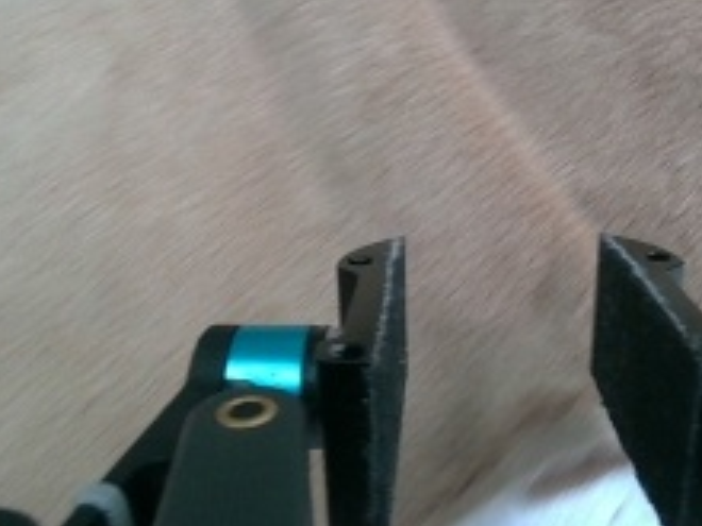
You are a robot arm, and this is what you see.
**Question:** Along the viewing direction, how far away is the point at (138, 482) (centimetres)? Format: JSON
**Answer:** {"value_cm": 7.0}

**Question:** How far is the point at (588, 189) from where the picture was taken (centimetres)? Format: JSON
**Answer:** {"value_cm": 16.4}

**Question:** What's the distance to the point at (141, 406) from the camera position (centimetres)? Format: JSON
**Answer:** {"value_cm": 15.9}

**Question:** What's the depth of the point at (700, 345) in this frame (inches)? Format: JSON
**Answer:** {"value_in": 2.8}

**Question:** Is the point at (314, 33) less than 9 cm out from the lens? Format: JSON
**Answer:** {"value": false}

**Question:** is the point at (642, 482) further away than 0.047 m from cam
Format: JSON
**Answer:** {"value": true}

